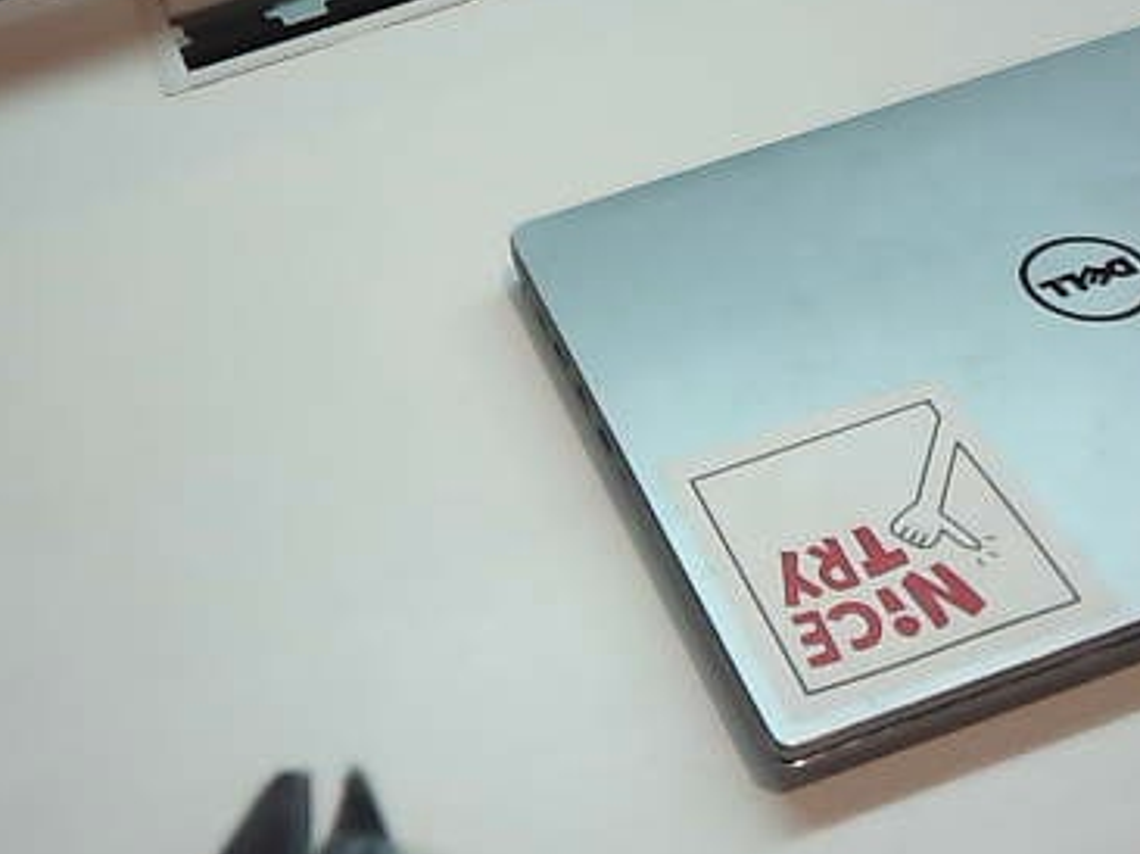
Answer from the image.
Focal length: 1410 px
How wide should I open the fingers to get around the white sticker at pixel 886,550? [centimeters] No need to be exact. Roughly 8cm.
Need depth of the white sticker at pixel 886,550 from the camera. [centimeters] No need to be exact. Roughly 39cm.
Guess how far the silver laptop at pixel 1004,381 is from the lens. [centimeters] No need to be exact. Roughly 43cm.
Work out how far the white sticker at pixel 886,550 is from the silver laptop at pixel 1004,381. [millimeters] Roughly 74mm.
